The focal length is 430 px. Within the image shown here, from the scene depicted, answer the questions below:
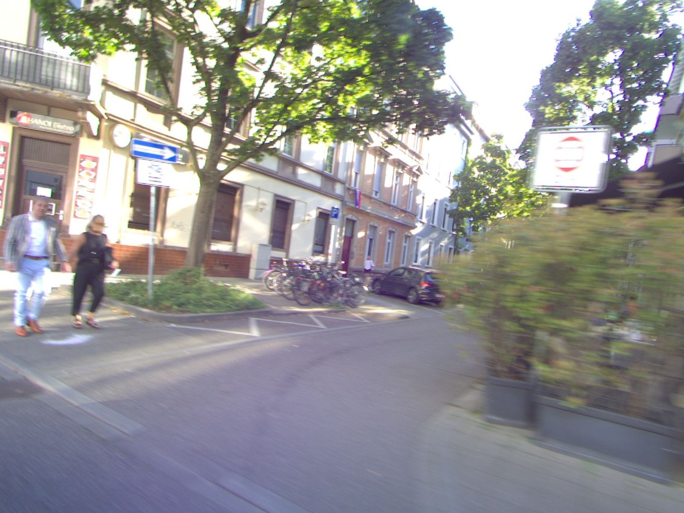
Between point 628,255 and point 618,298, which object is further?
point 628,255

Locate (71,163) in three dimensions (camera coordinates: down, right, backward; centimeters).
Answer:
(-237, -721, -1163)

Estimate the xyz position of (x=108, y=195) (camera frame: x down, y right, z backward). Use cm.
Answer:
(-162, -650, -1209)

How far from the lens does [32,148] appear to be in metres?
11.5

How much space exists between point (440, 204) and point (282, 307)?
85.1 ft

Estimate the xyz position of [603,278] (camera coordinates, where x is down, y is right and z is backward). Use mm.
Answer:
(178, 2209, -3518)

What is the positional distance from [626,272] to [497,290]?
121 centimetres

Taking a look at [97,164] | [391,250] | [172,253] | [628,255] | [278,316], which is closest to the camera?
[628,255]

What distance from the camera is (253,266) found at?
55.0 ft

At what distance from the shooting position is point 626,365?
368 cm

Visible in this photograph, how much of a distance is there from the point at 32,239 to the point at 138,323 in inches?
82.7

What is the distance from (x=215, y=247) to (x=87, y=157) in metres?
4.88

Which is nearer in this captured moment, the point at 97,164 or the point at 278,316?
the point at 278,316

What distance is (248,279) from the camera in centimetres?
1680

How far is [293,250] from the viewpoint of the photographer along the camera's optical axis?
19.1 m

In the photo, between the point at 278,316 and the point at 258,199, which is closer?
the point at 278,316

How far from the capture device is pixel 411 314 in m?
14.1

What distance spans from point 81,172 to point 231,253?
5.63 m

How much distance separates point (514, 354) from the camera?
530 centimetres

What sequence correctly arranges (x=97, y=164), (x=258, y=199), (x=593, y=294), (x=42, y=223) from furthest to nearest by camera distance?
1. (x=258, y=199)
2. (x=97, y=164)
3. (x=42, y=223)
4. (x=593, y=294)

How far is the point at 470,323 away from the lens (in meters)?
4.67

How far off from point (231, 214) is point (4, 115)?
271 inches

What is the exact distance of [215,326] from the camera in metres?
7.50
